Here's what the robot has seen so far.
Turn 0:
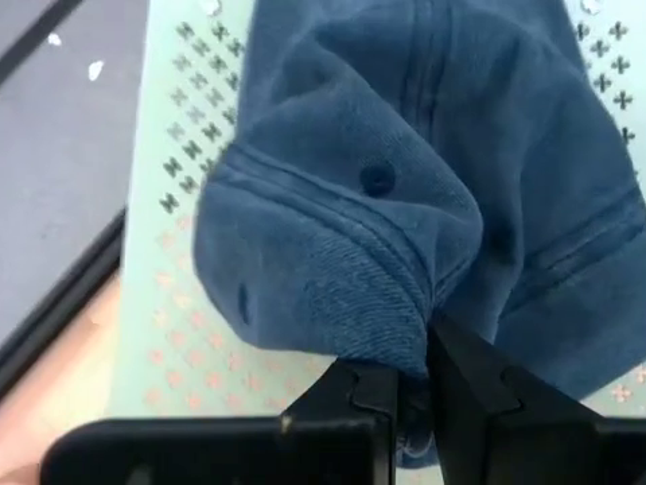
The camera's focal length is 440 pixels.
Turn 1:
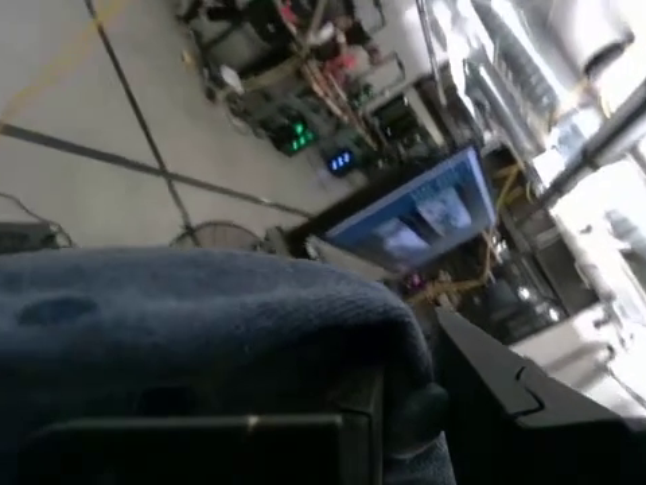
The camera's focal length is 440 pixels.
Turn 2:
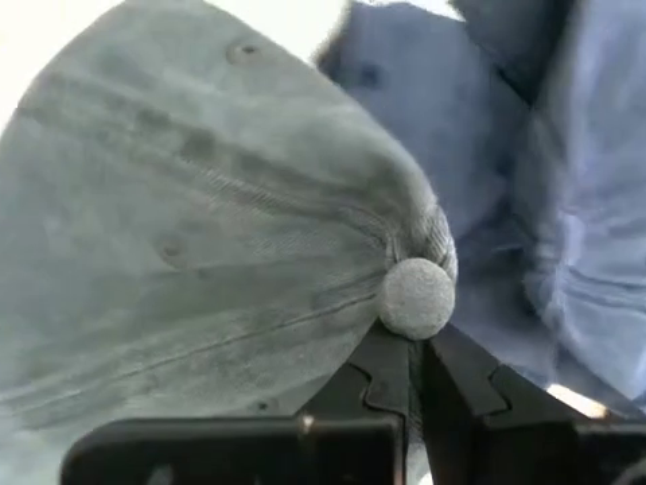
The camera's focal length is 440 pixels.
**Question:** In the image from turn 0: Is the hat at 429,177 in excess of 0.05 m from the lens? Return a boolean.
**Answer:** True

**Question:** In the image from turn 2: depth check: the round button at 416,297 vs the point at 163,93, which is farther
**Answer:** The point at 163,93

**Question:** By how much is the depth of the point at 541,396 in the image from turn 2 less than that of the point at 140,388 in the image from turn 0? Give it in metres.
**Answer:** 0.119 m

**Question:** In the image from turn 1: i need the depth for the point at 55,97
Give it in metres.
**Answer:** About 2.508 m

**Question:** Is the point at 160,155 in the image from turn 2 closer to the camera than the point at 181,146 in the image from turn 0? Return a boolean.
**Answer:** True

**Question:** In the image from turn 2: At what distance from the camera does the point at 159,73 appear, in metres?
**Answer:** About 0.137 m

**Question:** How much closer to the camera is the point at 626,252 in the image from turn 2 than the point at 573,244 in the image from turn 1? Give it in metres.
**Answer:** 4.338 m

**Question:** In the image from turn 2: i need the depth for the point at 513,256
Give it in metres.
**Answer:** About 0.147 m

